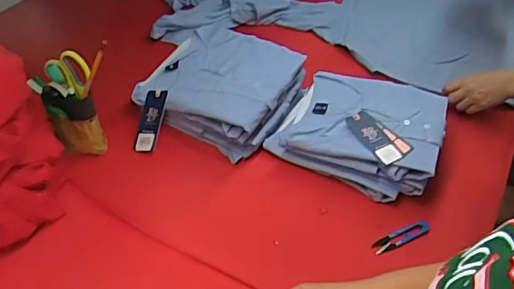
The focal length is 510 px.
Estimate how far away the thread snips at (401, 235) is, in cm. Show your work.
Opposite edges: (372, 248), (428, 223)
True size ≈ 10.1 cm
Size in pixels = sqrt((428 - 372)^2 + (248 - 223)^2) = 61 px
Depth = focal length * true size / size in pixels = 510 * 10.1 / 61 = 84.4 cm
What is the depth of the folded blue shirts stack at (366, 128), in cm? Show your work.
Opposite edges: (291, 109), (434, 173)
True size ≈ 29.6 cm
Size in pixels = sqrt((434 - 291)^2 + (173 - 109)^2) = 157 px
Depth = focal length * true size / size in pixels = 510 * 29.6 / 157 = 96.2 cm
